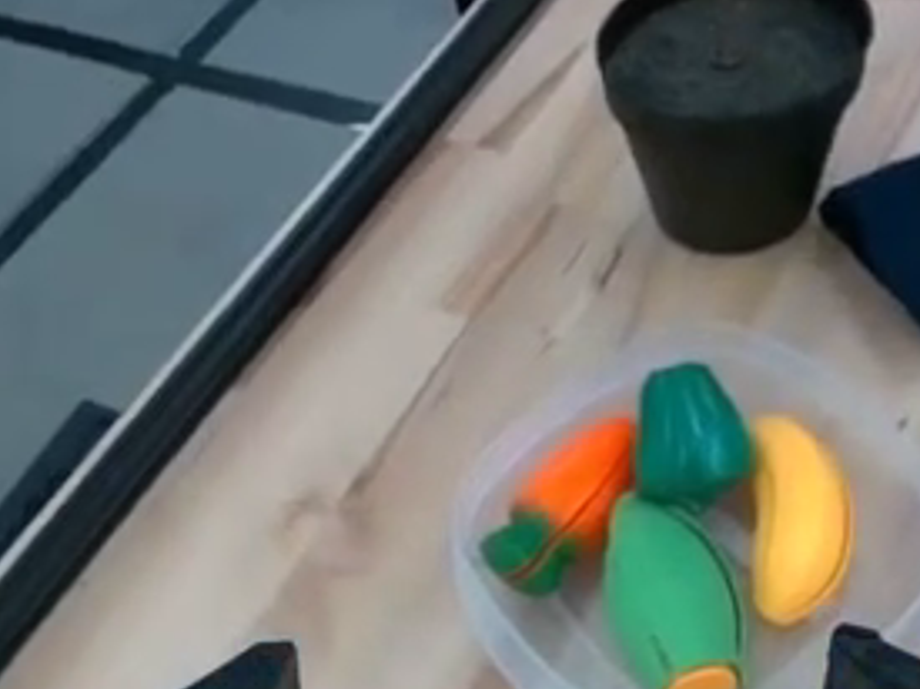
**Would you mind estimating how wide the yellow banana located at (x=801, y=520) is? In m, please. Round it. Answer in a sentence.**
The estimated width of the yellow banana located at (x=801, y=520) is 0.04 metres.

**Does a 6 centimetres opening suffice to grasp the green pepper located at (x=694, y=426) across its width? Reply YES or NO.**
YES

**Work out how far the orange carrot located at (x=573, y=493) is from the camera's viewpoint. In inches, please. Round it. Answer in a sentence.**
Along the camera's viewing axis, the orange carrot located at (x=573, y=493) is 17 inches out.

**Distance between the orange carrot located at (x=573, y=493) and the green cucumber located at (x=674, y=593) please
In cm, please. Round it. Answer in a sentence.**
distance from the orange carrot located at (x=573, y=493) to the green cucumber located at (x=674, y=593) is roughly 6 centimetres

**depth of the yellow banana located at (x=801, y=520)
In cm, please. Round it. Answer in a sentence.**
The depth of the yellow banana located at (x=801, y=520) is 42 centimetres.

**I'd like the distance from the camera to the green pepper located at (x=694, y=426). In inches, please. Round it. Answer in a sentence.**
The green pepper located at (x=694, y=426) has a depth from the camera of 17 inches.

